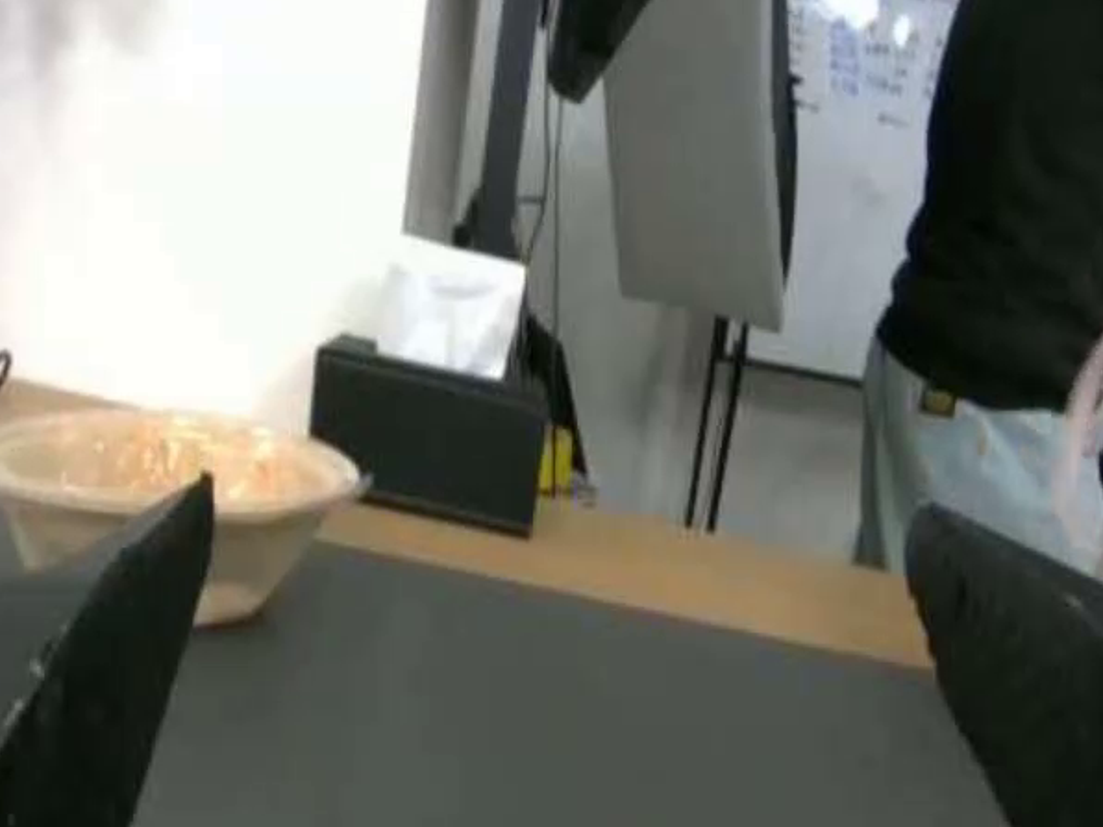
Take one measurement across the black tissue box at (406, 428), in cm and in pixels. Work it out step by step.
True size: about 19.4 cm
Edges: (311, 409), (541, 457)
Size in pixels = sqrt((541 - 311)^2 + (457 - 409)^2) = 235 px
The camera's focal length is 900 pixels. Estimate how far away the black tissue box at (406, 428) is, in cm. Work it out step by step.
Depth = focal length * true size / size in pixels = 900 * 19.4 / 235 = 74.3 cm
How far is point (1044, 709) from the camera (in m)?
0.099
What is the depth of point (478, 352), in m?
0.804
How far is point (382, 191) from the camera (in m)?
0.867
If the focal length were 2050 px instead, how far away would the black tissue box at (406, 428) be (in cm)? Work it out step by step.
Depth = focal length * true size / size in pixels = 2050 * 19.4 / 235 = 169.2 cm
